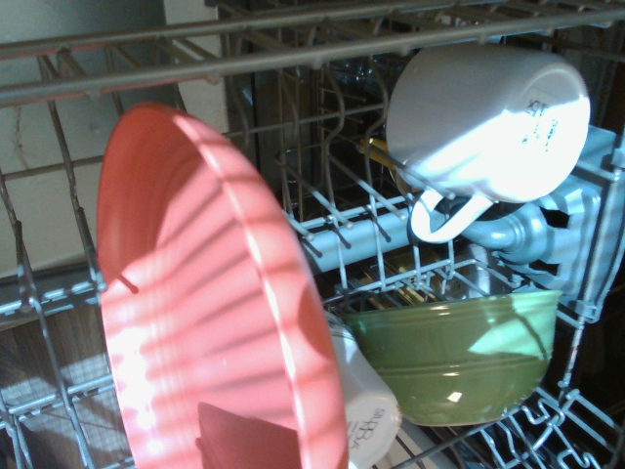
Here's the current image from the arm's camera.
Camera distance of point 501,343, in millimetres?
336 millimetres

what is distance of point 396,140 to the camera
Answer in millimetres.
354 millimetres

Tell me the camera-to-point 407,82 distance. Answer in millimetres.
348 millimetres

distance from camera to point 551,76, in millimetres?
306 millimetres

